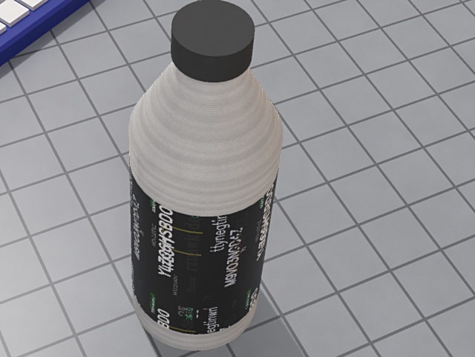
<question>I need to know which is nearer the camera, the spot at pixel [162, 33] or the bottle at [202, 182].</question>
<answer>the bottle at [202, 182]</answer>
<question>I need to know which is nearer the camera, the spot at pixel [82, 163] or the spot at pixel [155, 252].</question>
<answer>the spot at pixel [155, 252]</answer>
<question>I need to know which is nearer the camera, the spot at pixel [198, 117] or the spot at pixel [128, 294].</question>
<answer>the spot at pixel [198, 117]</answer>
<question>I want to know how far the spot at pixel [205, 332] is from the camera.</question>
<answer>around 45.8 cm</answer>
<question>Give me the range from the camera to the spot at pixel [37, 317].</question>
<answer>around 47.5 cm</answer>
